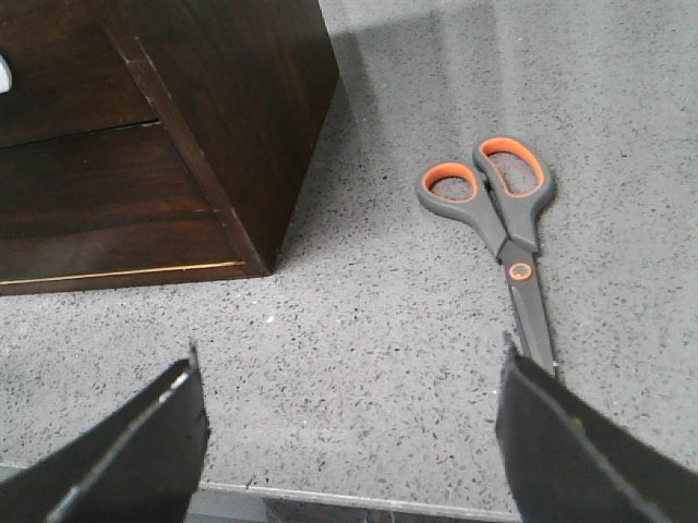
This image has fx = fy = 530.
1. Estimate the true distance between the spot at x=666, y=207 and the spot at x=17, y=132. I need it in mm. A rough figure will do.
341
2. How far is the spot at x=666, y=207 from me, looking through this camera? I need it in mm. A rough figure will do.
286
3. So how much further back is the spot at x=372, y=258 than the spot at x=370, y=355, then? I need it in mm. A rough figure will do.
49
4. Which one's further back, the spot at x=309, y=130 or the spot at x=466, y=380?
spot at x=309, y=130
